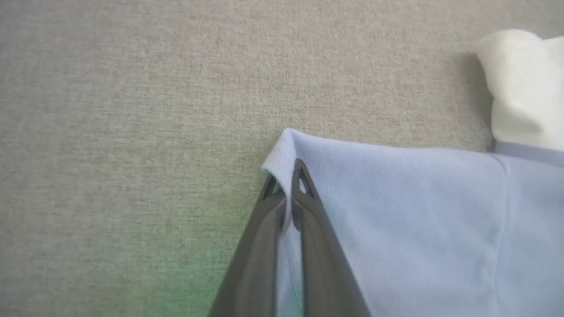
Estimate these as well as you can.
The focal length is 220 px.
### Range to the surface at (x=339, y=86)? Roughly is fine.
12 centimetres.

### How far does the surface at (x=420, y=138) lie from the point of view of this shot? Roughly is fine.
It's about 12 centimetres away.

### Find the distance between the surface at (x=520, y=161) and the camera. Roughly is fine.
About 12 centimetres.

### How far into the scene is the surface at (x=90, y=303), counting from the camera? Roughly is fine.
The depth is 9 centimetres.

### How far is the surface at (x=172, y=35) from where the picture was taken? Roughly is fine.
About 12 centimetres from the camera.

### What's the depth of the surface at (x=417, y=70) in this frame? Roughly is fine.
Estimated at 13 centimetres.

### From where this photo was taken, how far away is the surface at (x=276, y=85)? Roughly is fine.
12 centimetres, roughly.

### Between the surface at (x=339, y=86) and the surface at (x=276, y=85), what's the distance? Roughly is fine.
Around 4 centimetres.

